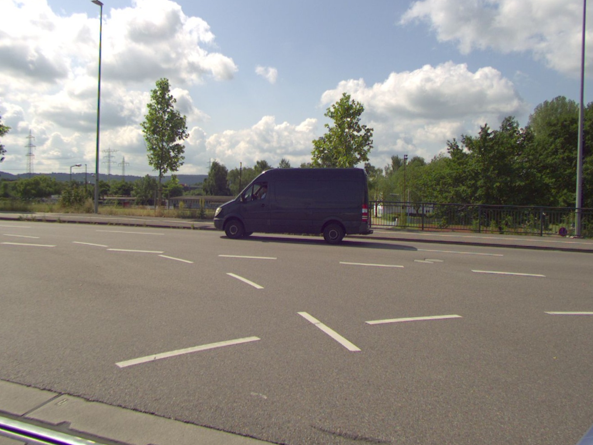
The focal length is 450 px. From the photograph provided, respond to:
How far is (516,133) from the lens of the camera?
4793 centimetres

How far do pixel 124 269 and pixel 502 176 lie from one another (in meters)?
42.6

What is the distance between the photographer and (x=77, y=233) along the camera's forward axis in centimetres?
1546

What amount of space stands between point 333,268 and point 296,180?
6722 millimetres

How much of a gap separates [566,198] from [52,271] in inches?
1718

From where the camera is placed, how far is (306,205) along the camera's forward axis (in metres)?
16.0

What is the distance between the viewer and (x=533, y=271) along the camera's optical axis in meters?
11.0

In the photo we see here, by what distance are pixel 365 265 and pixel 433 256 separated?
334 cm

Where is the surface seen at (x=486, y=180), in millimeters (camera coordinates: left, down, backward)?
(-17733, -3802, -44139)

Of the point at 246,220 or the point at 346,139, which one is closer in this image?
the point at 246,220

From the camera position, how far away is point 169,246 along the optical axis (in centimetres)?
1289

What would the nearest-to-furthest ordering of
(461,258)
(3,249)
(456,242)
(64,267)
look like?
(64,267) → (3,249) → (461,258) → (456,242)

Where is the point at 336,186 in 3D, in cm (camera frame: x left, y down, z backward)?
(-136, -123, -1589)

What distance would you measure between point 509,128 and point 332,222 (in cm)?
4043

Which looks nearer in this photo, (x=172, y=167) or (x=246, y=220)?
(x=246, y=220)

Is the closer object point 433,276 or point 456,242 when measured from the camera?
point 433,276

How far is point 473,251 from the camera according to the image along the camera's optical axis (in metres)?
15.0

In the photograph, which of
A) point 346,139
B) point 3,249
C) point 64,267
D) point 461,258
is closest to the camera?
point 64,267

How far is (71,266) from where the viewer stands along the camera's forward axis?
8.41 meters

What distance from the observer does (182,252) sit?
11438 millimetres

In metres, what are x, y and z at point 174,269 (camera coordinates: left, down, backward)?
(2.41, 0.89, -8.73)

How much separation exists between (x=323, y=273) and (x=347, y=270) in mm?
793

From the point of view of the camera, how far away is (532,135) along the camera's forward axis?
156ft
